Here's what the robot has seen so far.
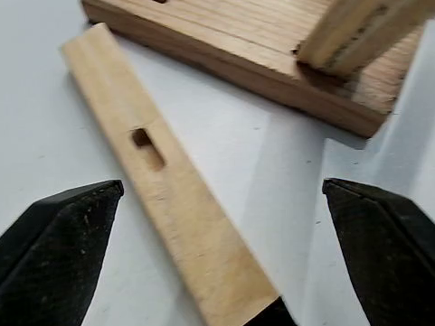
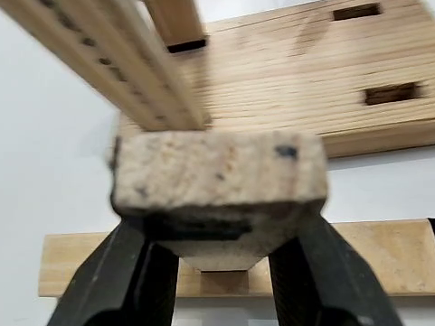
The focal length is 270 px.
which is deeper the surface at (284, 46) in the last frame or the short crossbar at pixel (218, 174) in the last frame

the surface at (284, 46) in the last frame

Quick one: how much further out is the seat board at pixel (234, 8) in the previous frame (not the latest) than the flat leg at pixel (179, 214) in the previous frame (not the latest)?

5.3 cm

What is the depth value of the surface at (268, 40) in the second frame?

20.5 cm

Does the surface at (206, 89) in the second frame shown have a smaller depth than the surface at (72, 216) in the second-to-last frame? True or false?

false

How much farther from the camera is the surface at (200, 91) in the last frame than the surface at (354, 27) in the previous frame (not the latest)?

6.0 cm

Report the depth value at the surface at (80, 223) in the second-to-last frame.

7.1 cm

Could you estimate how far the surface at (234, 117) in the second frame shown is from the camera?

17.3 cm

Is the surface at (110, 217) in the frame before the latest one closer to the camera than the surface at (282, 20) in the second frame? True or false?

true

